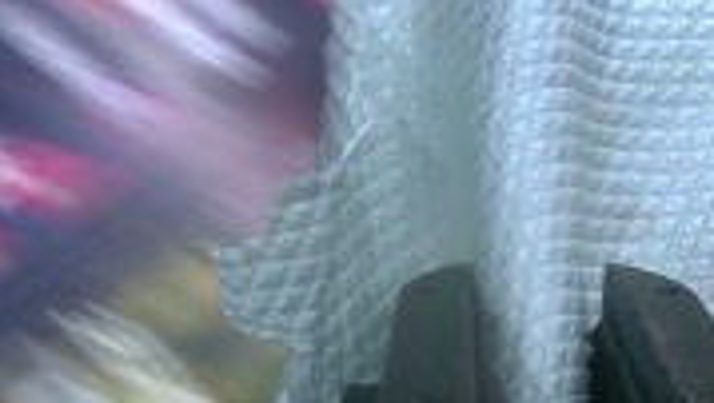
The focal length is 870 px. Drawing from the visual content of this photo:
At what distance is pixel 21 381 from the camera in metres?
0.11

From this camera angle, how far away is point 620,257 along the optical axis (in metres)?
0.10

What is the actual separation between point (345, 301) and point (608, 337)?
1.12 inches

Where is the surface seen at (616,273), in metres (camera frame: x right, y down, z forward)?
(0.028, 0.008, 0.090)

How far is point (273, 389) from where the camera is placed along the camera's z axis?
98 millimetres

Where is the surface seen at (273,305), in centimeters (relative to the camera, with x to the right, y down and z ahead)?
(-0.9, 1.2, 9.9)

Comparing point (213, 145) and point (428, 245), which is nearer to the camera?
point (428, 245)

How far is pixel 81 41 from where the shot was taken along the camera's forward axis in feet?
0.42

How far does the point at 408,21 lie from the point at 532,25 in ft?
0.05

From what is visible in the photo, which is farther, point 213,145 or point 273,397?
point 213,145

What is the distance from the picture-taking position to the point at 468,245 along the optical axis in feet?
0.31

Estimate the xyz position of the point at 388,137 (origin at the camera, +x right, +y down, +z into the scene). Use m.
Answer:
(0.004, -0.007, 0.100)

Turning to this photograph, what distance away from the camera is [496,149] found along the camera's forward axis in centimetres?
9.3

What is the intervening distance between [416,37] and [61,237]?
0.05 metres

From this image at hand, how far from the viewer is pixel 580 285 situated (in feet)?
0.29

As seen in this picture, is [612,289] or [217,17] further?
[217,17]

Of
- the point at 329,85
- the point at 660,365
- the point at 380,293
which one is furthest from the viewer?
the point at 329,85

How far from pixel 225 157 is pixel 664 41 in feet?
0.20

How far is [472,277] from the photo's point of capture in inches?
3.58

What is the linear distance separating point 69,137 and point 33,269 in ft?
0.06

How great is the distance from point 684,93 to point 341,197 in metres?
0.05

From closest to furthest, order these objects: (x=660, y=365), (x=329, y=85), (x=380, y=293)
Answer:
(x=660, y=365) < (x=380, y=293) < (x=329, y=85)

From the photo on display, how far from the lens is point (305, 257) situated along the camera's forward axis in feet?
0.32
